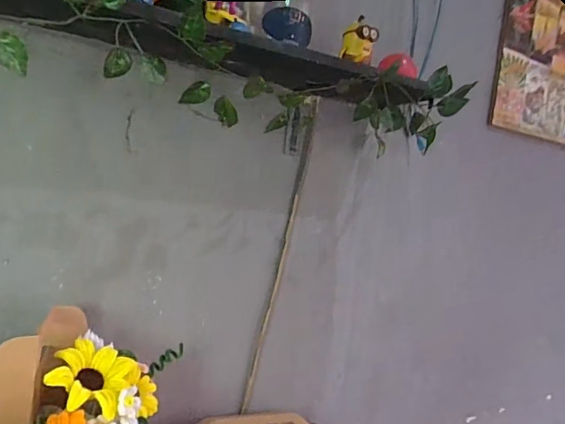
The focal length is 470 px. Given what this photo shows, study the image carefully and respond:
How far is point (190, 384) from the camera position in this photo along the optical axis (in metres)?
0.715

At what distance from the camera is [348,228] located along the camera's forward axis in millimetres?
836

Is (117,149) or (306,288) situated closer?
(117,149)

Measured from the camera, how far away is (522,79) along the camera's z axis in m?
1.023

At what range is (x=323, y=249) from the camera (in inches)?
32.09

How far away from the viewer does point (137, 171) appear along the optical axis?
0.649 metres

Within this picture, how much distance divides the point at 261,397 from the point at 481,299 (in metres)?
0.740

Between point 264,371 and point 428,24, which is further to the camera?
point 428,24

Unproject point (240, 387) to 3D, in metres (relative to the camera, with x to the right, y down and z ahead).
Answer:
(-0.068, 0.284, 0.756)

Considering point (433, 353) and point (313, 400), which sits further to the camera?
point (433, 353)

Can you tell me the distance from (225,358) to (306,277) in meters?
0.188

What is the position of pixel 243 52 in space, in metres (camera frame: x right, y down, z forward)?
(-0.059, -0.240, 0.698)

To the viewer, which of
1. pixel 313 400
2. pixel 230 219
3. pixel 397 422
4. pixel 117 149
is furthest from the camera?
pixel 397 422

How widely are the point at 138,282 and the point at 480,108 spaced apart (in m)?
0.789

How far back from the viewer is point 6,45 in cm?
40.2

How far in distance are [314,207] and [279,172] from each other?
0.089 meters

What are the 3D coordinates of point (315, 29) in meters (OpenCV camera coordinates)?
(0.059, -0.331, 0.842)

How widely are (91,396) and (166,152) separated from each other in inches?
13.06

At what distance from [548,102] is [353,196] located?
590mm

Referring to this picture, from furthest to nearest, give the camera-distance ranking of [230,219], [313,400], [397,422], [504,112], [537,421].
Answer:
1. [397,422]
2. [537,421]
3. [504,112]
4. [313,400]
5. [230,219]

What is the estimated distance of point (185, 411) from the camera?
2.341 ft

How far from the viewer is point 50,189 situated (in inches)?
23.42

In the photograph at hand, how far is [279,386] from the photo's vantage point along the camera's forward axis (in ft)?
2.610
